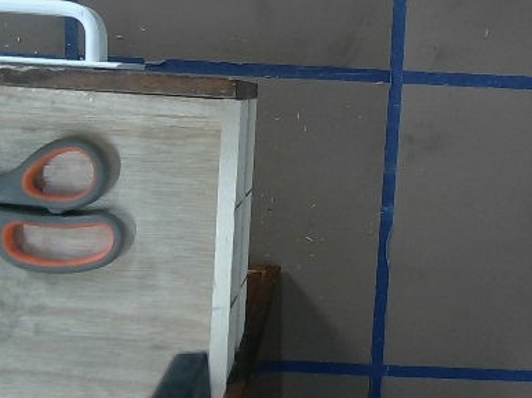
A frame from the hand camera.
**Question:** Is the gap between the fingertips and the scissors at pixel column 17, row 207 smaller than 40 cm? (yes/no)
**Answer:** yes

